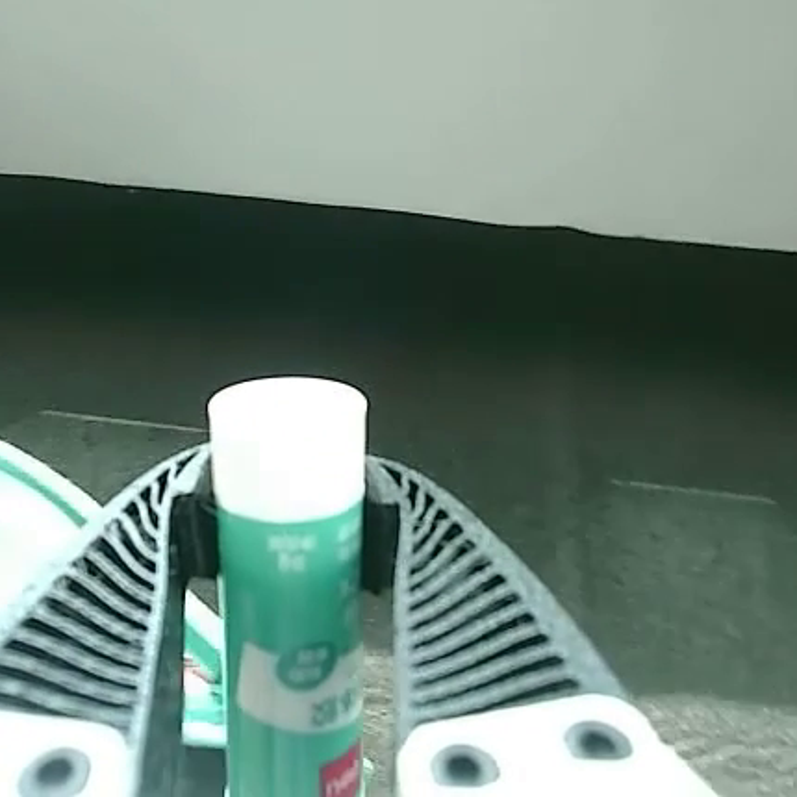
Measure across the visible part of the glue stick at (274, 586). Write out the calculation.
Real size ≈ 2.0 cm
Opposite edges: (219, 586), (360, 586)
Size in the image = 360 - 219 = 141 px
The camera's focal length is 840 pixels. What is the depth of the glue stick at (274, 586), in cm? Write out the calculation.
Depth = focal length * real size / size in the image = 840 * 2.0 / 141 = 11.9 cm
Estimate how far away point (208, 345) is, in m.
0.479
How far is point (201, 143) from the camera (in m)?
0.491
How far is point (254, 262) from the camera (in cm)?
51.4
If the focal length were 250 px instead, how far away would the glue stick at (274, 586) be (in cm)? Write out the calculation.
Depth = focal length * real size / size in the image = 250 * 2.0 / 141 = 3.5 cm
